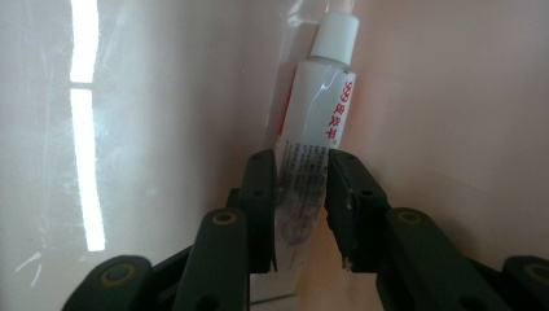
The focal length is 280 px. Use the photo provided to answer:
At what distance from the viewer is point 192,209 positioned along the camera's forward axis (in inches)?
4.65

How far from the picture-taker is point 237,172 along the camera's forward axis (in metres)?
0.116

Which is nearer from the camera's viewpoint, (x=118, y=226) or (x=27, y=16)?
(x=27, y=16)

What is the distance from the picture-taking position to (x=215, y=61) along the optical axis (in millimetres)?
105

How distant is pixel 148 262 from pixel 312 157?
58 millimetres

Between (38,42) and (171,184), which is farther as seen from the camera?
(171,184)

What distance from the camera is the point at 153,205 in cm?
11.2

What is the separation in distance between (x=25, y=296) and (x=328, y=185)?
119 mm

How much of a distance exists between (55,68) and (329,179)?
9.6cm

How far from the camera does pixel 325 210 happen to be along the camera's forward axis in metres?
0.105

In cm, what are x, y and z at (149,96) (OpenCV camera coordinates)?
(-4.5, -2.1, 10.1)

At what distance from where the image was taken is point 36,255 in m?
0.102

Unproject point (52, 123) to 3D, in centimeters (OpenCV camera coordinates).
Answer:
(-7.4, -1.1, 9.3)

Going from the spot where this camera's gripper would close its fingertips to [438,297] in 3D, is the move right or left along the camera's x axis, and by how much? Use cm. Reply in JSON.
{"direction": "right", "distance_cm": 1.9}

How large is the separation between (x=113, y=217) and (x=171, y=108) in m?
0.048

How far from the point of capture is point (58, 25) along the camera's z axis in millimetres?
87

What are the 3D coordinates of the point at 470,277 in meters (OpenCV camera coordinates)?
(0.037, 0.023, 0.052)

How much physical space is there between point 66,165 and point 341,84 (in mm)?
98

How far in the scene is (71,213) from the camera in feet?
0.335

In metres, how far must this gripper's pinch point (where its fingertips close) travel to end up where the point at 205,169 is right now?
0.038

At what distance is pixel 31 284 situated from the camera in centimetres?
10.4

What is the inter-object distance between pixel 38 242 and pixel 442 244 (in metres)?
0.129

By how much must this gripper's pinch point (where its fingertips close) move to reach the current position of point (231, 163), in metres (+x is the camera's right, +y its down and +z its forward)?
(-0.028, -0.004, 0.006)

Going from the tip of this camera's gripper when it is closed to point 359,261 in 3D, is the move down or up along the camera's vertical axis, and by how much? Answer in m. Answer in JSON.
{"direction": "down", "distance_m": 0.022}

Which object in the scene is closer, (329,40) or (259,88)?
(329,40)
